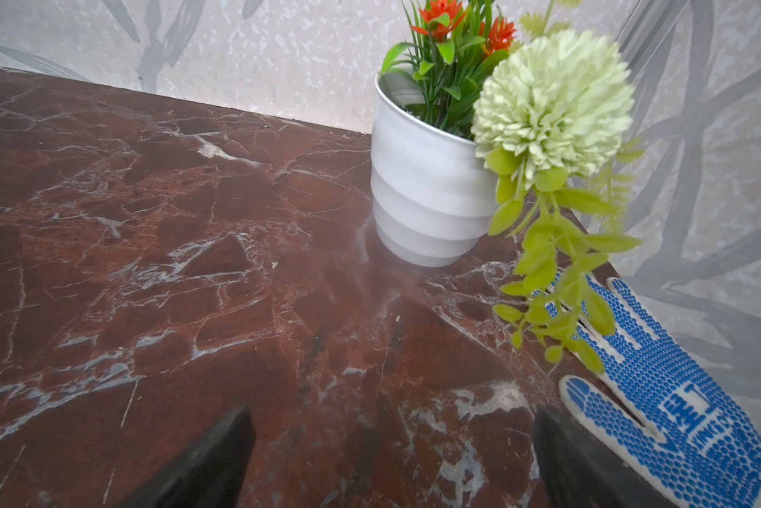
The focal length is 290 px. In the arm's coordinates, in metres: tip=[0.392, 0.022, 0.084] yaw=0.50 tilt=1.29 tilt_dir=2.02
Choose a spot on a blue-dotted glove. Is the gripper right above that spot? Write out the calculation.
Blue-dotted glove: at (680, 395)
Spot straight below the gripper: (361, 475)
Error right in the picture ~ 0.227 m
Error up in the picture ~ 0.048 m
Picture right, in the arm's axes = (cos(yaw), sin(yaw)) = (cos(0.50), sin(0.50)) = (0.878, 0.479)
Picture up, in the arm's axes = (-sin(yaw), cos(yaw)) = (-0.479, 0.878)
Move = error right * picture right + error up * picture up = 0.227 * (0.878, 0.479) + 0.048 * (-0.479, 0.878) = (0.176, 0.151) m
Target = tip + move = (0.392, 0.022) + (0.176, 0.151) = (0.568, 0.173) m
Length of the move = sqrt(0.176**2 + 0.151**2) = 0.232 m
Lined up (within 0.02 m)? 0.232 >= 0.02, so no
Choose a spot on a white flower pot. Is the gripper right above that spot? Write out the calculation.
White flower pot: at (424, 197)
Spot straight below the gripper: (361, 475)
Error right in the picture ~ 0.024 m
Error up in the picture ~ 0.126 m
Picture right, in the arm's axes = (cos(yaw), sin(yaw)) = (cos(0.50), sin(0.50)) = (0.878, 0.479)
Picture up, in the arm's axes = (-sin(yaw), cos(yaw)) = (-0.479, 0.878)
Move = error right * picture right + error up * picture up = 0.024 * (0.878, 0.479) + 0.126 * (-0.479, 0.878) = (-0.039, 0.122) m
Target = tip + move = (0.392, 0.022) + (-0.039, 0.122) = (0.353, 0.144) m
Length of the move = sqrt((-0.039)**2 + 0.122**2) = 0.128 m
Lined up (within 0.02 m)? 0.128 >= 0.02, so no
